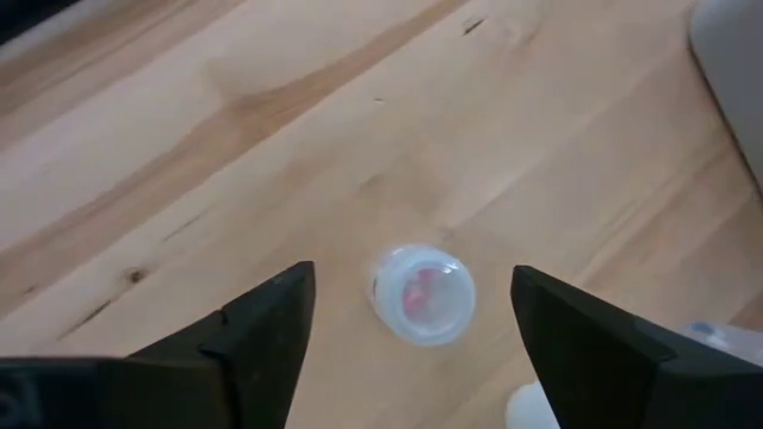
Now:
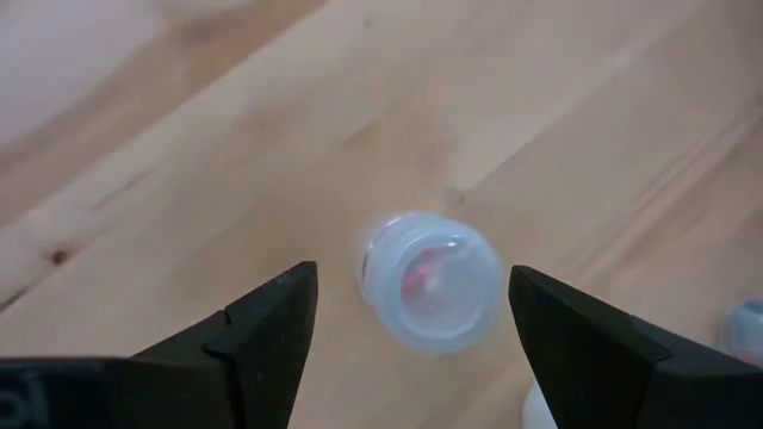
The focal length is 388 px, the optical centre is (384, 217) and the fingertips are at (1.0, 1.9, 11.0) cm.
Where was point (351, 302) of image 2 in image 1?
[363, 315]
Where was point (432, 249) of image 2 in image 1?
[425, 271]
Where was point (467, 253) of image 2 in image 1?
[452, 276]
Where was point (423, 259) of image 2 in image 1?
[419, 277]
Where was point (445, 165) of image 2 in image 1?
[440, 206]
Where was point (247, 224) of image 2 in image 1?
[281, 253]
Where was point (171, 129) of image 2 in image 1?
[224, 179]
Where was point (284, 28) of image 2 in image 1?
[316, 102]
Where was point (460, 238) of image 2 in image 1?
[447, 265]
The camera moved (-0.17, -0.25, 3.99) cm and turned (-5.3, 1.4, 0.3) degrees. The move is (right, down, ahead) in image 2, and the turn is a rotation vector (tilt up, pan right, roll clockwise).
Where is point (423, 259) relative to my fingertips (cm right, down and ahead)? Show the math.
Same point in image 1: (419, 277)
Lens distortion: small
Without the rotation = (419, 277) rotated by (5.3, -1.4, -0.3) degrees = (409, 240)
Parallax in y = 240 - 259 = -19 px
Pixels from centre = 240 - 217 = 23 px
Depth = (focal length * move down - pixels from centre * move ahead) / parallax = (388 * (-0.25) - 23 * 3.99) / (-19) = (-97 - 91.77) / (-19) = -188.77 / (-19) = 9.9 cm
Right of the camera = (x - centre x) * depth / focal length = (423 - 384) * 9.9 / 388 = 1.0 cm
Down from the camera = (y - centre y) * depth / focal length = (259 - 217) * 9.9 / 388 = 1.1 cm
From the fingertips = (right, down, depth) - fingertips = (1.0, 1.1, 9.9) - (1.0, 1.9, 11.0) = (0.0, -0.8, -1.1) cm
Would the fingertips close on that exact spot? maybe
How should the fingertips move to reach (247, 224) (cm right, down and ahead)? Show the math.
Same point in image 1: (281, 253)
Lens distortion: small
Without the rotation = (281, 253) rotated by (5.3, -1.4, -0.3) degrees = (271, 218)
Parallax in x = 271 - 247 = 24 px
Pixels from centre = 271 - 384 = -113 px
Depth = (focal length * move right - pixels from centre * move ahead) / parallax = (388 * (-0.17) - (-113) * 3.99) / 24 = (-65.96 - (-450.87)) / 24 = 384.91 / 24 = 16.0 cm
Right of the camera = (x - centre x) * depth / focal length = (247 - 384) * 16.0 / 388 = -5.6 cm
Down from the camera = (y - centre y) * depth / focal length = (224 - 217) * 16.0 / 388 = 0.3 cm
From the fingertips = (right, down, depth) - fingertips = (-5.6, 0.3, 16.0) - (1.0, 1.9, 11.0) = (-6.6, -1.6, 5.0) cm
Would the fingertips close on that exact spot? no
